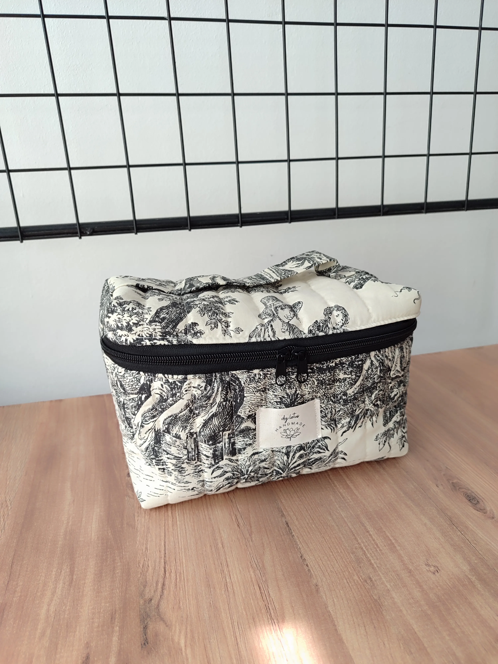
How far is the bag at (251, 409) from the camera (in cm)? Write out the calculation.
Edges: (105, 367), (409, 367)
Real size ≈ 25.4 cm
Size in the image = 409 - 105 = 304 px
Focal length ≈ 480 px
Distance = focal length · real size / size in the image = 480 · 25.4 / 304 = 40.1 cm
